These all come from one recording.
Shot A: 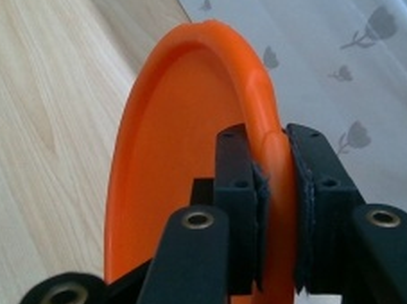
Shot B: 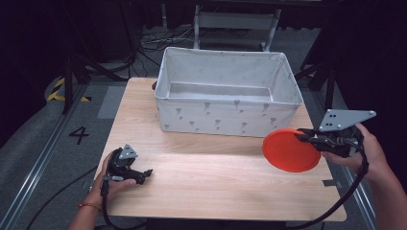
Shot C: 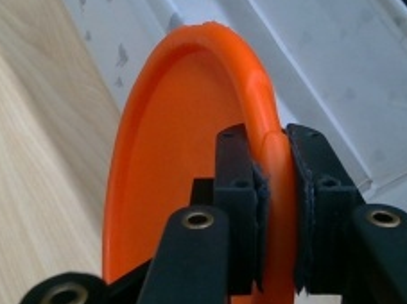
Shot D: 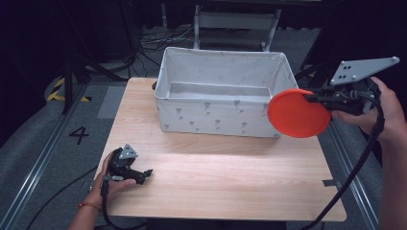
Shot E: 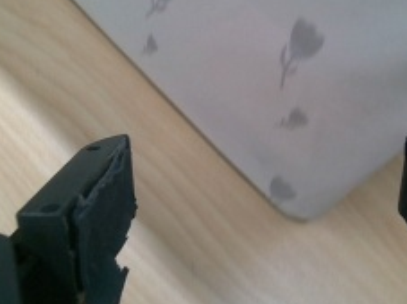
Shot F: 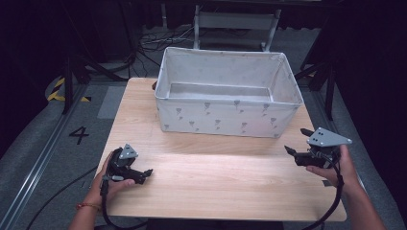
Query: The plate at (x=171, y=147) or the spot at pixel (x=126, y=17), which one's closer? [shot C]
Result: the plate at (x=171, y=147)
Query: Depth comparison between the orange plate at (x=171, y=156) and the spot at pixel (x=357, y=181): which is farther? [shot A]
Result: the spot at pixel (x=357, y=181)
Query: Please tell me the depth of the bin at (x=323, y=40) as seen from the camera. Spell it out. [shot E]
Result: seventeen centimetres
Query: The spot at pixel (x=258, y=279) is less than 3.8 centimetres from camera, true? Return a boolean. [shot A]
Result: false
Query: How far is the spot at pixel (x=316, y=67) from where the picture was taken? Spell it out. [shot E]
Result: eighteen centimetres
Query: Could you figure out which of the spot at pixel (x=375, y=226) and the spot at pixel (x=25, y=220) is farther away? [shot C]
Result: the spot at pixel (x=25, y=220)
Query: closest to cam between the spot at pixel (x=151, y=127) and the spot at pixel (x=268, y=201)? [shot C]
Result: the spot at pixel (x=268, y=201)
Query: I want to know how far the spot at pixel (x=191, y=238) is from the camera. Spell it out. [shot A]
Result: seven centimetres
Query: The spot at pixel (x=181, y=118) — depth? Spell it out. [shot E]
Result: twenty-eight centimetres
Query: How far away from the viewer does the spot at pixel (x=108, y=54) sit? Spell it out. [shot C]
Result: forty-one centimetres
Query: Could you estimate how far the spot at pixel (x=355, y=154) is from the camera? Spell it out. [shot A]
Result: twenty-seven centimetres
